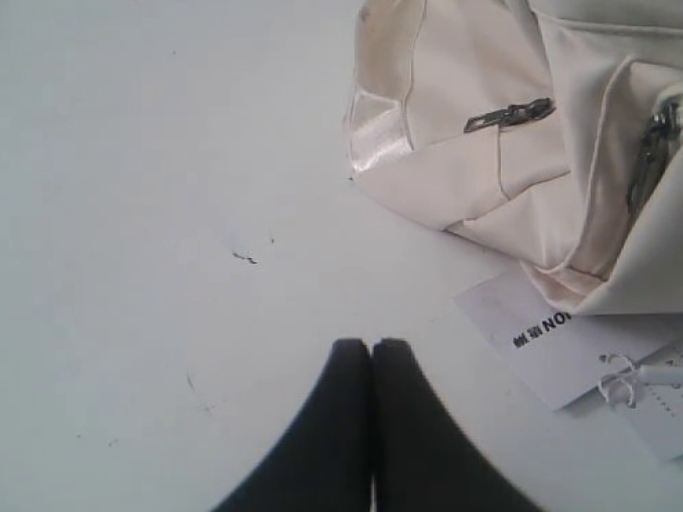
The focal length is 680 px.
dist the spot at pixel [319, 148] to the bag seen at [584, 89] = 8.5 inches
farther target (the bag seen at [584, 89], the white paper tag seen at [611, 370]) = The white paper tag
closest between the spot at pixel [199, 122] and the spot at pixel [680, 229] = The spot at pixel [680, 229]
